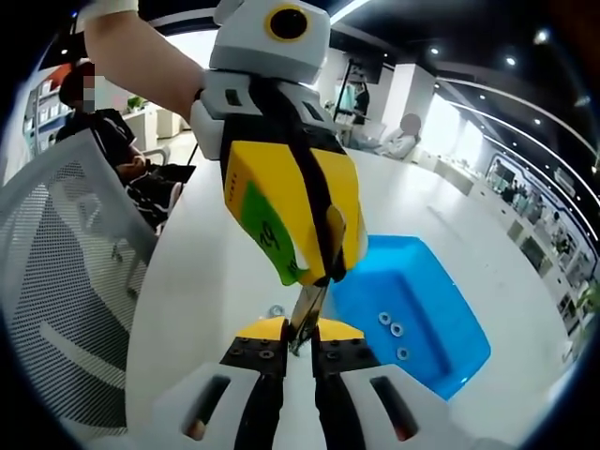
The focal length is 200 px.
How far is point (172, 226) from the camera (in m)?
0.218
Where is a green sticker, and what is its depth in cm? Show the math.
Pixel: (261, 222)
Edge pixels: (243, 197), (300, 277)
Apparent size = sqrt((300 - 243)^2 + (277 - 197)^2) = 98 px
True size: about 3.2 cm
Depth = focal length * true size / apparent size = 200 * 3.2 / 98 = 6.5 cm
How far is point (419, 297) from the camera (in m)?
0.186
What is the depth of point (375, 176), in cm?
54.0
